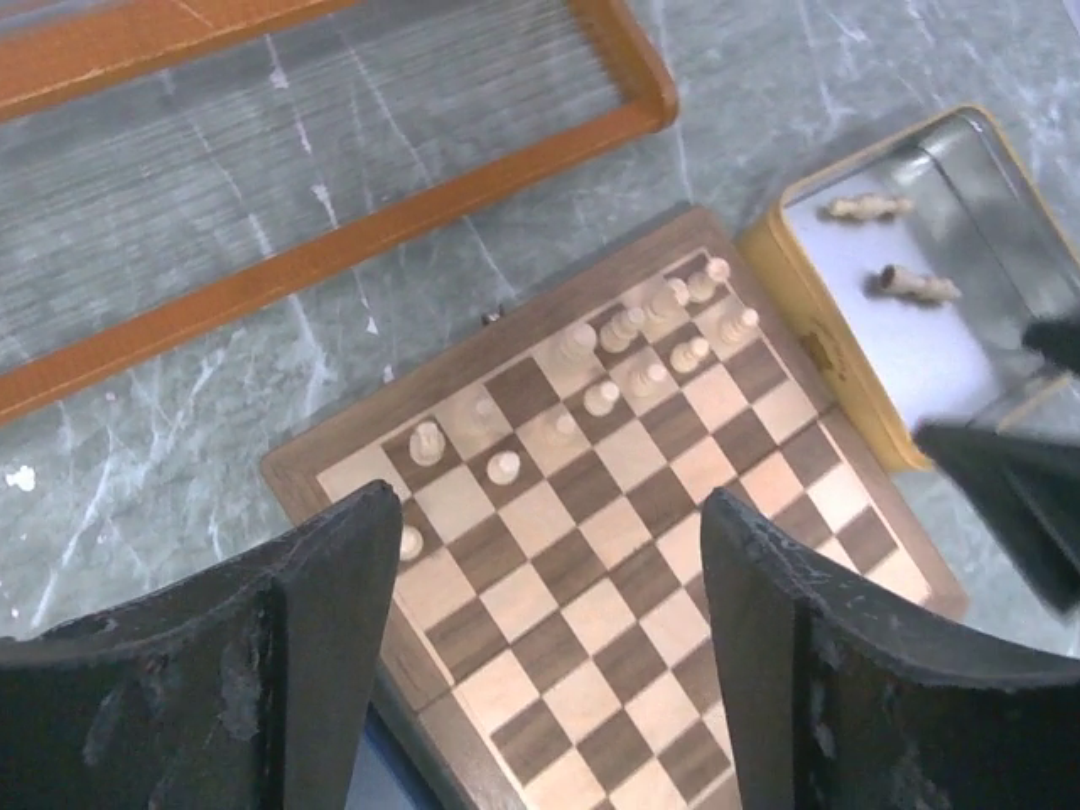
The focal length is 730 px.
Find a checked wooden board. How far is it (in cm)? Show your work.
Pixel: (547, 653)
Opposite edges: (401, 691), (847, 421)
Span in pixels = sqrt((847 - 401)^2 + (691 - 421)^2) = 521 px
True span: about 28.6 cm
Distance from the camera = focal length * true span / span in pixels = 730 * 28.6 / 521 = 40.1 cm
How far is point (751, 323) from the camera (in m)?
0.400
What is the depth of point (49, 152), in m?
0.378
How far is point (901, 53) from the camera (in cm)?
53.3
